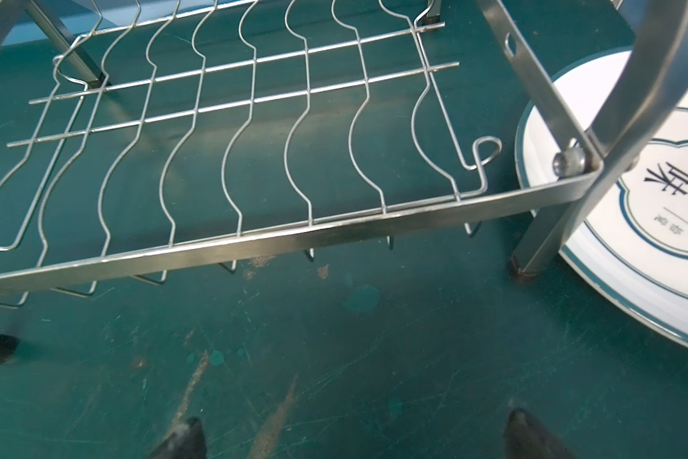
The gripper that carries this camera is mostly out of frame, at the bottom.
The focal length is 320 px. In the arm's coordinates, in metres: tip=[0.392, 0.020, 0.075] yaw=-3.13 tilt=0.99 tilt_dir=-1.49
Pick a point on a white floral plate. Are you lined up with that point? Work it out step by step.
White floral plate: at (685, 245)
Going straight down, the gripper lands at: (357, 434)
Error right in the image ≈ 0.177 m
Error up in the image ≈ 0.081 m
Image right, in the arm's axes = (cos(yaw), sin(yaw)) = (cos(-3.13), sin(-3.13)) = (-1.000, -0.012)
Image up, in the arm's axes = (-sin(yaw), cos(yaw)) = (0.012, -1.000)
Move = error right × image right + error up × image up = 0.177 × (-1.000, -0.012) + 0.081 × (0.012, -1.000) = (-0.176, -0.083) m
Target = tip + move = (0.392, 0.020) + (-0.176, -0.083) = (0.216, -0.063) m
Distance to move = √((-0.176)² + (-0.083)²) = 0.195 m
Lined up (within 0.02 m)? 0.195 ≥ 0.02, so no
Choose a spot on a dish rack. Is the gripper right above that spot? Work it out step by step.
Dish rack: at (685, 22)
Going straight down, the gripper lands at: (357, 434)
Error right in the image ≈ 0.096 m
Error up in the image ≈ 0.086 m
Image right, in the arm's axes = (cos(yaw), sin(yaw)) = (cos(-3.13), sin(-3.13)) = (-1.000, -0.012)
Image up, in the arm's axes = (-sin(yaw), cos(yaw)) = (0.012, -1.000)
Move = error right × image right + error up × image up = 0.096 × (-1.000, -0.012) + 0.086 × (0.012, -1.000) = (-0.095, -0.087) m
Target = tip + move = (0.392, 0.020) + (-0.095, -0.087) = (0.297, -0.067) m
Distance to move = √((-0.095)² + (-0.087)²) = 0.129 m
Lined up (within 0.02 m)? 0.129 ≥ 0.02, so no
